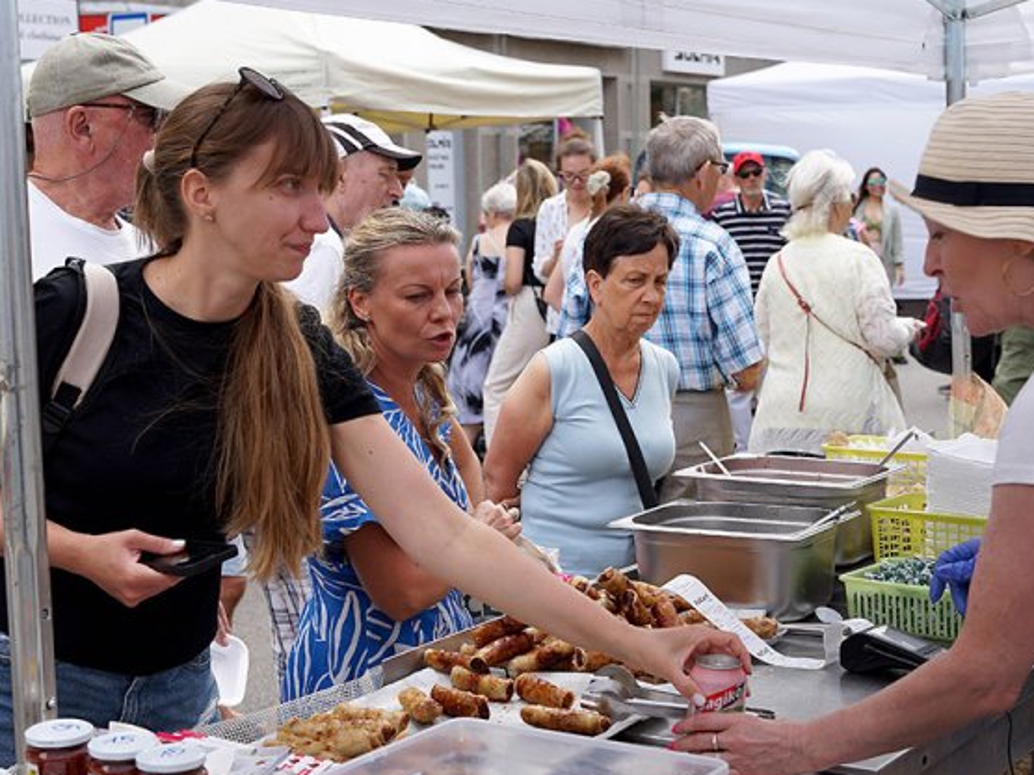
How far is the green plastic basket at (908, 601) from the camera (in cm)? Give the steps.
Endpoints: (840, 580), (962, 616)
Actual span ≈ 27.4 cm
Span in pixels = √((962 − 840)² + (616 − 580)²) = 127 px
Focal length ≈ 1560 px
Depth = focal length × actual span ÷ span in pixels = 1560 × 27.4 ÷ 127 = 336.6 cm
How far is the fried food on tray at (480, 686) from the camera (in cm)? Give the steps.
Endpoints: (449, 674), (511, 694)
Actual span ≈ 12.0 cm
Span in pixels = √((511 − 449)² + (694 − 674)²) = 65 px
Depth = focal length × actual span ÷ span in pixels = 1560 × 12.0 ÷ 65 = 288.0 cm
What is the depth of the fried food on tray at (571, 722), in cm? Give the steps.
Endpoints: (519, 712), (610, 726)
Actual span ≈ 15.5 cm
Span in pixels = √((610 − 519)² + (726 − 712)²) = 92 px
Depth = focal length × actual span ÷ span in pixels = 1560 × 15.5 ÷ 92 = 262.8 cm
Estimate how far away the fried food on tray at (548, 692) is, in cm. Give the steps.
Endpoints: (514, 686), (575, 698)
Actual span ≈ 11.0 cm
Span in pixels = √((575 − 514)² + (698 − 686)²) = 62 px
Depth = focal length × actual span ÷ span in pixels = 1560 × 11.0 ÷ 62 = 276.8 cm
